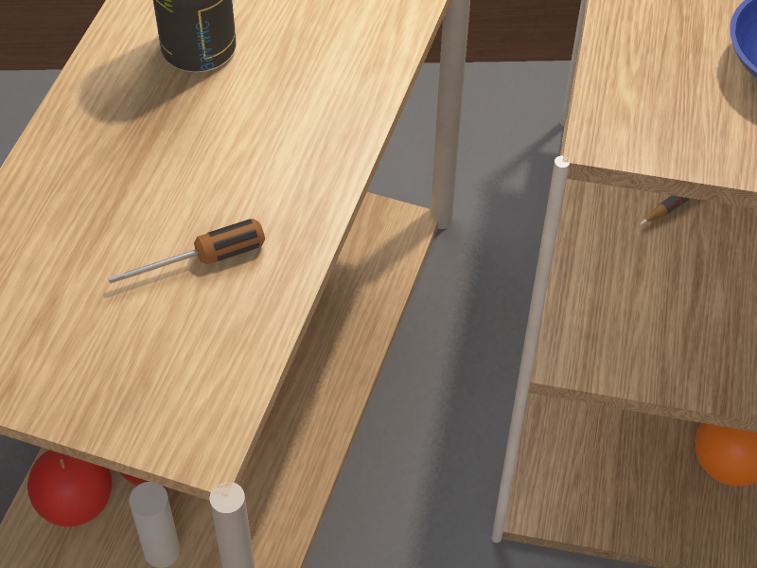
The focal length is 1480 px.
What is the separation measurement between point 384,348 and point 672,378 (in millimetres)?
334

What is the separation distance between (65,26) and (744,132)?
204.3 centimetres

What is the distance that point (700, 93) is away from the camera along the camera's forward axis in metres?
0.81

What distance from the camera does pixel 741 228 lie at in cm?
103.7

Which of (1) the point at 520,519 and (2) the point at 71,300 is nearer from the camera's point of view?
(2) the point at 71,300

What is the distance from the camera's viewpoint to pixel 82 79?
102.5cm

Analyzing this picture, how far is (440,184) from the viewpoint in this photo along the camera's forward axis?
1279 millimetres

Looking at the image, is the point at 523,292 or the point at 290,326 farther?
the point at 523,292

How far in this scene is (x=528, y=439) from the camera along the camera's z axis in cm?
119.4

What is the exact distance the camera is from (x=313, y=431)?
119.8 cm

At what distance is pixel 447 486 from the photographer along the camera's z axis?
3.885ft

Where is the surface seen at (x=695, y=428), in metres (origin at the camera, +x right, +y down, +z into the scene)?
(0.258, 0.117, 1.201)

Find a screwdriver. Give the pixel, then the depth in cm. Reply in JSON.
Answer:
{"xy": [212, 246], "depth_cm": 92.2}

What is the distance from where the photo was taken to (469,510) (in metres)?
1.17

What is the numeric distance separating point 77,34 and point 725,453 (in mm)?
1805

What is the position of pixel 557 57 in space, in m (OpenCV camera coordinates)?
(0.318, -0.402, 2.622)

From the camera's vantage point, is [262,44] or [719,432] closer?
[262,44]

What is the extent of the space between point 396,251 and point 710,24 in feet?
1.67
